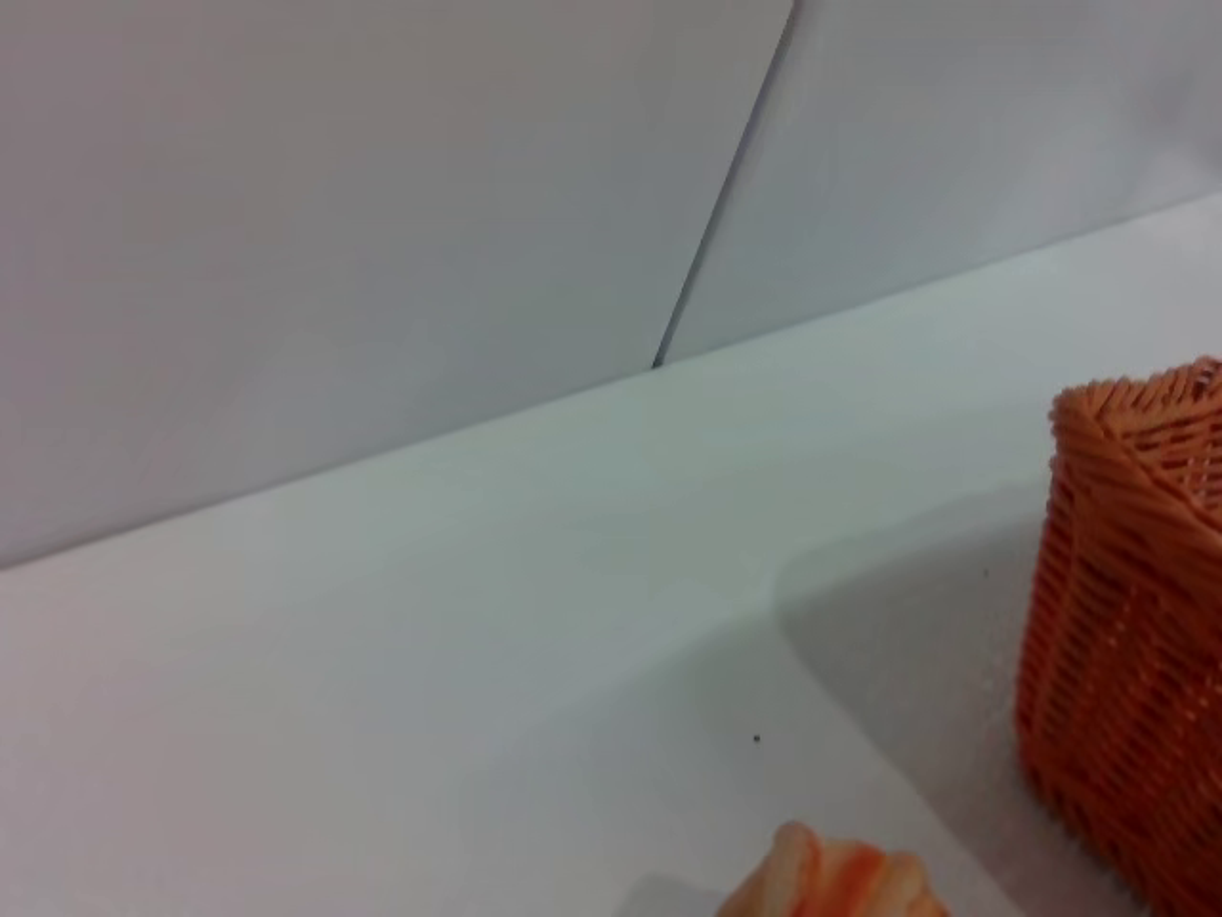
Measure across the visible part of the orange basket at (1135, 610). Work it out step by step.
True span ≈ 11.8 cm
Edge pixels: (1118, 379), (1118, 875)
Apparent span = 875 - 379 = 496 px
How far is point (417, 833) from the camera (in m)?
0.24
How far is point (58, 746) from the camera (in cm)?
23.3
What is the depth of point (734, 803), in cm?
27.0
